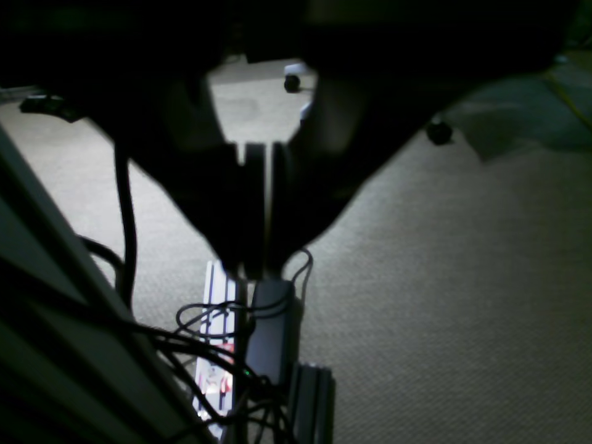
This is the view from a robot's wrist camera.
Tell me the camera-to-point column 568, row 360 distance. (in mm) around 668 mm
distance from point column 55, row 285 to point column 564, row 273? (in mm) around 986 mm
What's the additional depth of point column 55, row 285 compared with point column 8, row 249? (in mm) around 23 mm
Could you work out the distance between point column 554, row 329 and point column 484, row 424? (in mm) around 267 mm
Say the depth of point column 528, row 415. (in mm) around 597 mm
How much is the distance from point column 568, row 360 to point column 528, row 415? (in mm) around 153 mm
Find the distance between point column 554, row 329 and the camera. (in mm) around 718 mm
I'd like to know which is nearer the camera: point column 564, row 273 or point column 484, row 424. point column 484, row 424
